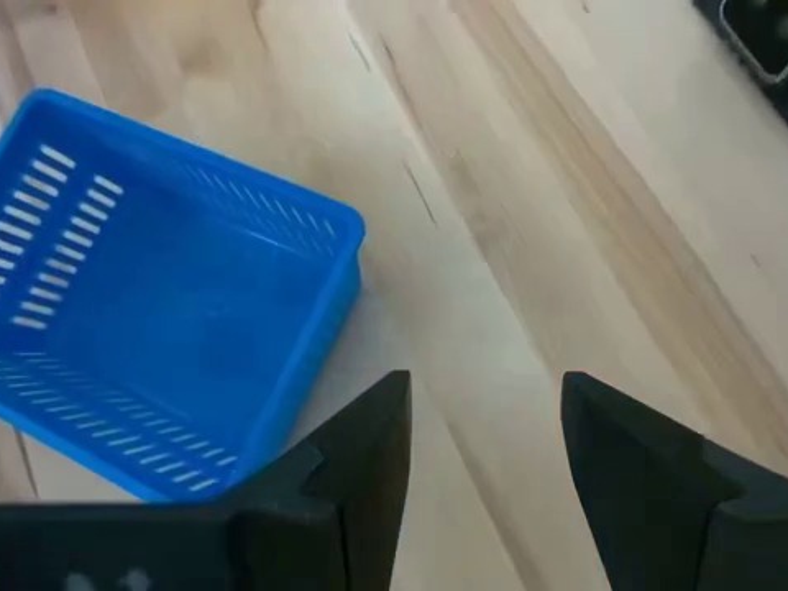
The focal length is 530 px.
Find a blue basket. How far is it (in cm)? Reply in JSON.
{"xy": [133, 289], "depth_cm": 24.5}
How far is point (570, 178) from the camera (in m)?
0.232
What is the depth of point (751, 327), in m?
0.210
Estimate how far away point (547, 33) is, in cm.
24.9
